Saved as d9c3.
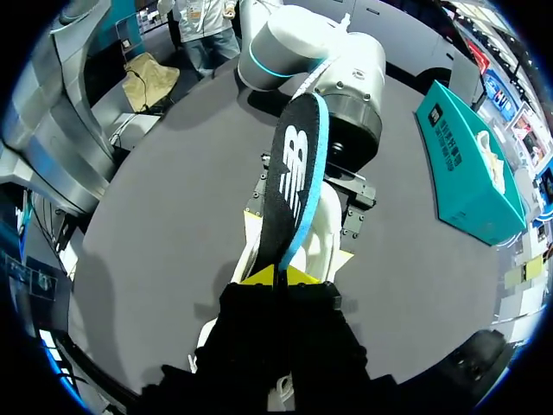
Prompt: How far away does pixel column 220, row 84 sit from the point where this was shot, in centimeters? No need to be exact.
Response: 38

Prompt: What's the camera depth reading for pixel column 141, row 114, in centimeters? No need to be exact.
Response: 66

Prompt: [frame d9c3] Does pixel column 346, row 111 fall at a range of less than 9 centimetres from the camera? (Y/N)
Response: N

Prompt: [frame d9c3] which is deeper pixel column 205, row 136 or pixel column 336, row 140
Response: pixel column 205, row 136

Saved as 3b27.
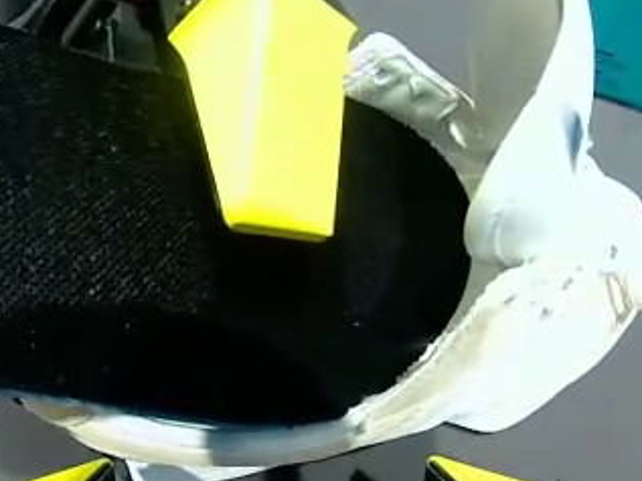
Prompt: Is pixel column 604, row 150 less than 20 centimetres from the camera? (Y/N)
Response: N

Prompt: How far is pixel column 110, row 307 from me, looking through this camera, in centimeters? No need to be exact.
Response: 5

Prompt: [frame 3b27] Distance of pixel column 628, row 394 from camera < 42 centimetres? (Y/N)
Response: Y

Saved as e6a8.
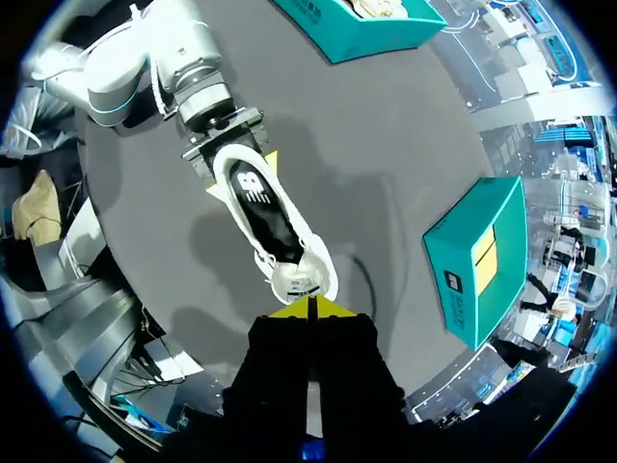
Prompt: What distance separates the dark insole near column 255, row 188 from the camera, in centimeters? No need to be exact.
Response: 29

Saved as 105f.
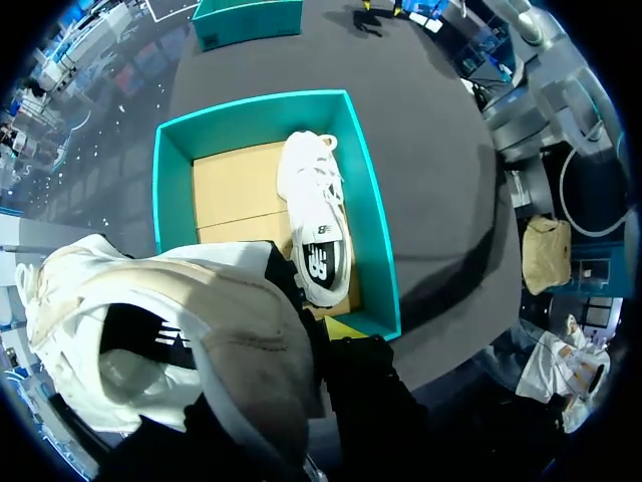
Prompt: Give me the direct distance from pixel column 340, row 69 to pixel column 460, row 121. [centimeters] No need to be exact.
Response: 39

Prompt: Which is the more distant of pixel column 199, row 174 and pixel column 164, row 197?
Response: pixel column 199, row 174

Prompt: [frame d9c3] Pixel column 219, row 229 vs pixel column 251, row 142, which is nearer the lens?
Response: pixel column 219, row 229

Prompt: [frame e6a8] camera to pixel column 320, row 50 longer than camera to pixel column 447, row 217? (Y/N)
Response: N

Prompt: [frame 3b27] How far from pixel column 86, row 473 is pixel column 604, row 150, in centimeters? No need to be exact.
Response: 38

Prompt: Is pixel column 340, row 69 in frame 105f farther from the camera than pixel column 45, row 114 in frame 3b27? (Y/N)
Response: Y

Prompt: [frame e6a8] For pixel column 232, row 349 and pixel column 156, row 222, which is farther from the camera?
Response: pixel column 232, row 349

